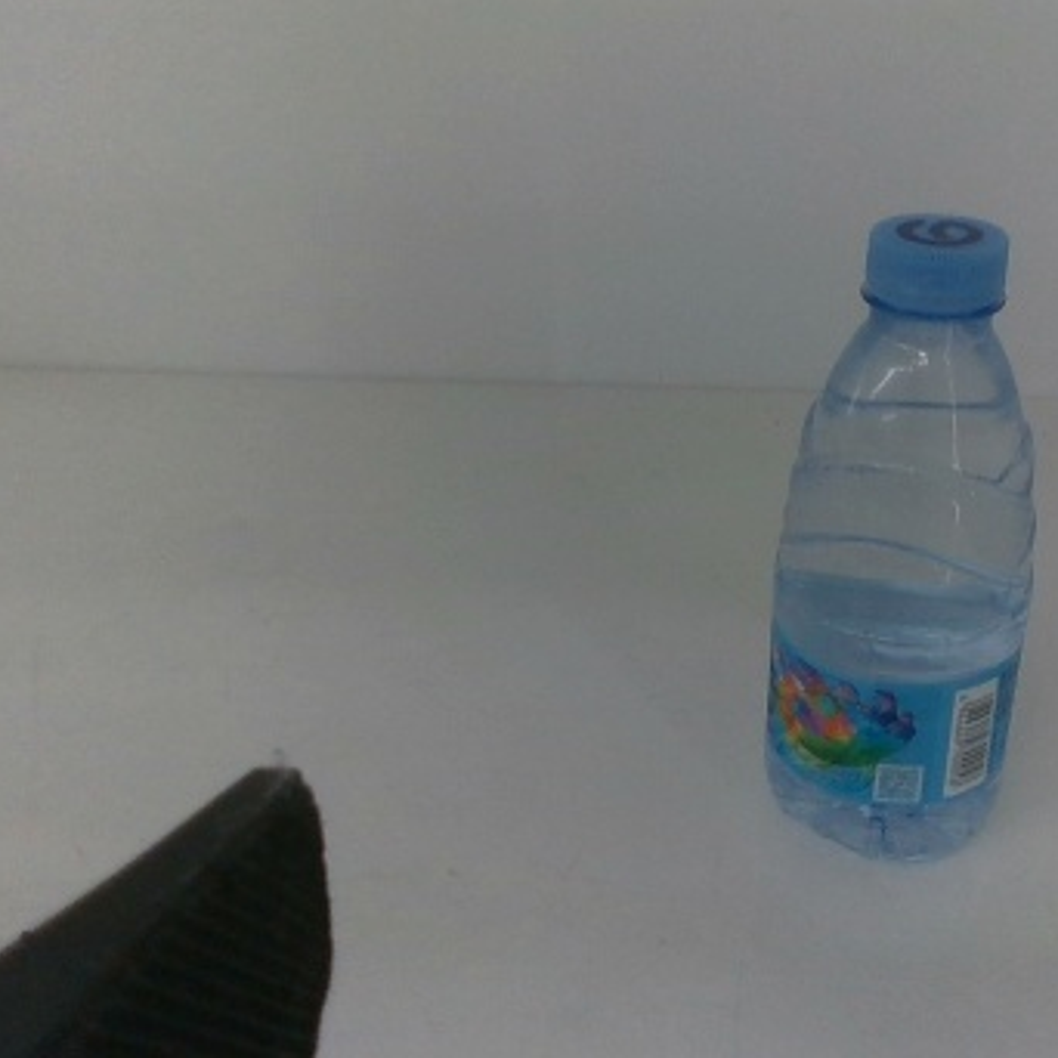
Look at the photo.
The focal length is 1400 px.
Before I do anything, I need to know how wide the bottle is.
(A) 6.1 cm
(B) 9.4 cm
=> A
